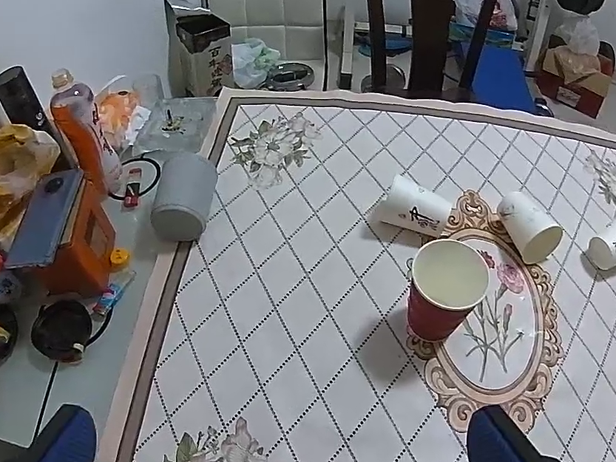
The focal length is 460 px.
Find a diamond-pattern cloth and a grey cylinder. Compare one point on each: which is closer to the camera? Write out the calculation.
Diamond-pattern cloth: at (281, 342), depth ≈ 55.1 cm
Grey cylinder: at (186, 185), depth ≈ 61.1 cm
Depths: 55.1 < 61.1
Closer: diamond-pattern cloth
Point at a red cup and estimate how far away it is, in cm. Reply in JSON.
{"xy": [449, 272], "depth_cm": 47.1}
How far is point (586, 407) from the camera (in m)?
0.462
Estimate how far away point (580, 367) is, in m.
0.493
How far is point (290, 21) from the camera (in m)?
1.369
